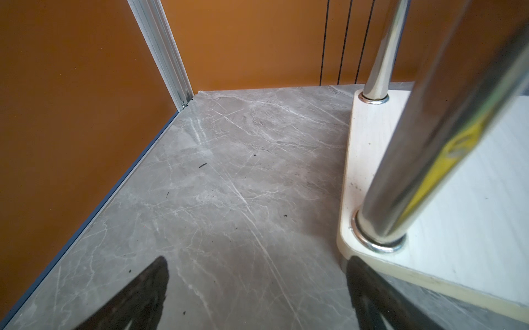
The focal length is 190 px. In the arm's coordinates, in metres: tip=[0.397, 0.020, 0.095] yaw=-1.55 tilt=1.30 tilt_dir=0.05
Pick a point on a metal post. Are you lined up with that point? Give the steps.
Metal post: at (476, 73)
Where the gripper would land, going straight down: (268, 309)
Offset right in the image ≈ 0.066 m
Offset up in the image ≈ 0.014 m
Image right, in the arm's axes = (cos(yaw), sin(yaw)) = (cos(-1.55), sin(-1.55)) = (0.021, -1.000)
Image up, in the arm's axes = (-sin(yaw), cos(yaw)) = (1.000, 0.021)
Move = offset right × image right + offset up × image up = 0.066 × (0.021, -1.000) + 0.014 × (1.000, 0.021) = (0.015, -0.066) m
New position = tip + move = (0.397, 0.020) + (0.015, -0.066) = (0.412, -0.046) m
Distance to move = √(0.015² + (-0.066)²) = 0.068 m
Lined up (within 0.02 m)? 0.068 ≥ 0.02, so no
